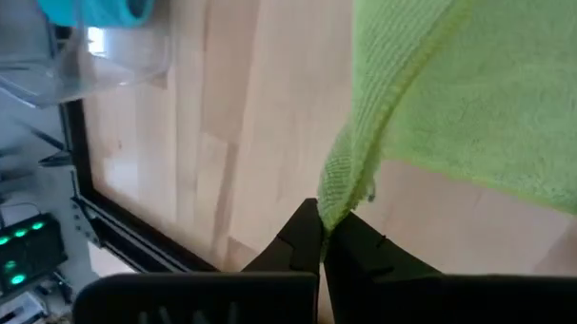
Of the spot at (147,71) and the spot at (147,249), the more remote from the camera is the spot at (147,249).
Of the spot at (254,195) and the spot at (288,127), the more remote from the camera is the spot at (254,195).
Of the spot at (104,132) and the spot at (282,251), the more remote from the camera is the spot at (104,132).
